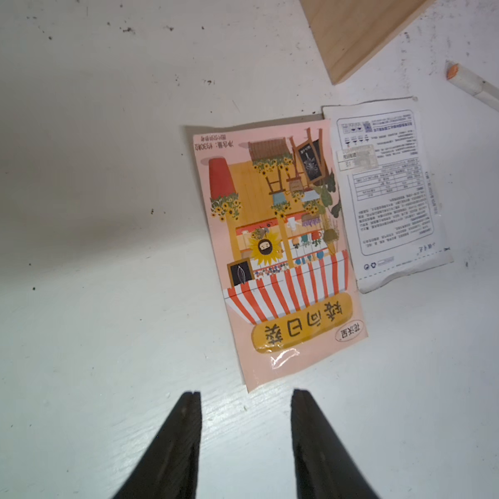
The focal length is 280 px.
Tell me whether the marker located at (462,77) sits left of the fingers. no
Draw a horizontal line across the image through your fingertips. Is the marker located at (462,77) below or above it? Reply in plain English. The marker located at (462,77) appears above the fingertips in the image.
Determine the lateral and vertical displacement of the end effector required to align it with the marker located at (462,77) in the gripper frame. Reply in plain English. The in-plane displacement from the gripper axis to the marker located at (462,77) amounts to 20.9 centimetres to the right and 10.3 centimetres up.
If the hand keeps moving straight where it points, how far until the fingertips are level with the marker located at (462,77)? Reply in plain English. Along the tool axis, the marker located at (462,77) sits beyond the tool tip by 25.0 centimetres.
